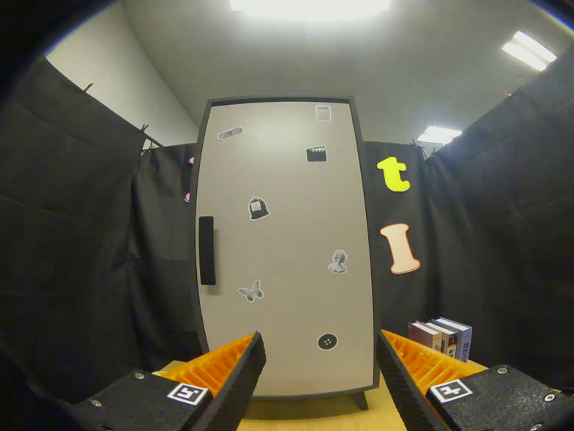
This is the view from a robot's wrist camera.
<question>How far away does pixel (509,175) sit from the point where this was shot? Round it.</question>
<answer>0.57 metres</answer>
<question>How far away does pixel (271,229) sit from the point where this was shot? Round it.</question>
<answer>0.43 metres</answer>
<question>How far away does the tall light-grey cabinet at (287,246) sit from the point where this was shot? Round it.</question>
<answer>0.43 metres</answer>
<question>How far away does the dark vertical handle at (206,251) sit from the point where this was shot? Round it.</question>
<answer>0.41 metres</answer>
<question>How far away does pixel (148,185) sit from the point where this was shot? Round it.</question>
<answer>1.27 metres</answer>
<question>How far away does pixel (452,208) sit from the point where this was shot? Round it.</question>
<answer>0.97 metres</answer>
